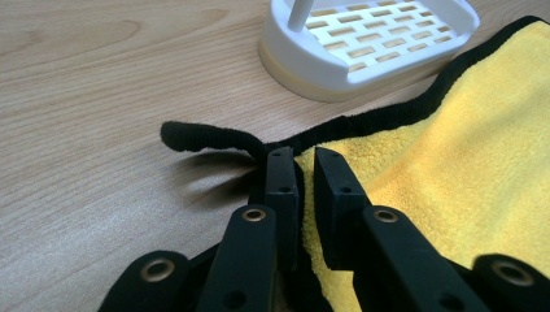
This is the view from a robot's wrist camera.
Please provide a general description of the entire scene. A black gripper is positioned at the edge of a yellow cloth with a black border and a black loop at its corner. The cloth lies on a light wood-grain surface. Behind it stands a white plastic item with a slotted top and an upright post.
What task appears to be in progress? Grasping a cloth by its corner.
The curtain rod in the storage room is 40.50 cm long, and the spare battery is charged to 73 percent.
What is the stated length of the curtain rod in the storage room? The stated length of the curtain rod is 40.50 cm.
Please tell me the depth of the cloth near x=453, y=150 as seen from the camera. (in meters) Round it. Looking through the camera, the cloth near x=453, y=150 is about 0.14 meters away.
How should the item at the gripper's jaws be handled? Grip the soft fabric firmly near its border and lift it slowly so that it does not slip.
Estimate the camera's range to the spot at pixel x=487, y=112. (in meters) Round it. From the viewpoint of this photo, the spot at pixel x=487, y=112 is 0.18 meters away.
